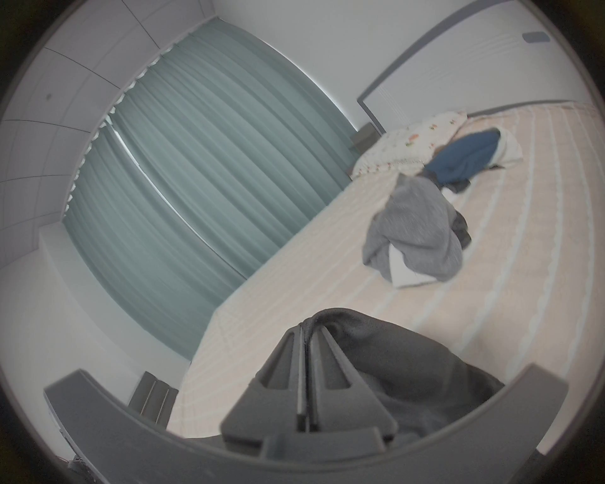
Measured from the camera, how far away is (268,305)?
60.6 cm

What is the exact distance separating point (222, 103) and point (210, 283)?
1610mm

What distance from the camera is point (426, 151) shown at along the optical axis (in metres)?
0.467

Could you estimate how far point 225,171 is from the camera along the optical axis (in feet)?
3.911

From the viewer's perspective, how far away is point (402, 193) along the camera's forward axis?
0.899 ft

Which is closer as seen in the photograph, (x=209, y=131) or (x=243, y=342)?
(x=243, y=342)

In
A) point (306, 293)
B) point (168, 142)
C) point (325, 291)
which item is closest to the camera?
point (325, 291)

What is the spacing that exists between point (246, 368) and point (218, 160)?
1.393m

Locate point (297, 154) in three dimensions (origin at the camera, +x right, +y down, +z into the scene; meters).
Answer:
(-0.036, -0.733, 1.256)

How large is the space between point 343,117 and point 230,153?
1.062 meters

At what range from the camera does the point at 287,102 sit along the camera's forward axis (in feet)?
3.755

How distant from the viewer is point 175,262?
129.4cm

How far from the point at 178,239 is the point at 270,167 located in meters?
1.034

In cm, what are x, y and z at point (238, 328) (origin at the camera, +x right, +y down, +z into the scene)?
(-27.8, 37.4, 63.6)

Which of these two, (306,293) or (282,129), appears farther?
(282,129)

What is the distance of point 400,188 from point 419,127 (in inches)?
23.61

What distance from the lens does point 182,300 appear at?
139.6 centimetres

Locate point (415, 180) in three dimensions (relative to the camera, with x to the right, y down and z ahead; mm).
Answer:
(230, -126, 278)

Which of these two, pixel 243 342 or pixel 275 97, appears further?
pixel 275 97

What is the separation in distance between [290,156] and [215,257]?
1085 millimetres

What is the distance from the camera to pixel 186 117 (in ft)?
3.282

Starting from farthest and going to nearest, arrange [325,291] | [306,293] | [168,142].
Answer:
1. [168,142]
2. [306,293]
3. [325,291]

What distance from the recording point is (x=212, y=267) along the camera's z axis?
4.471ft
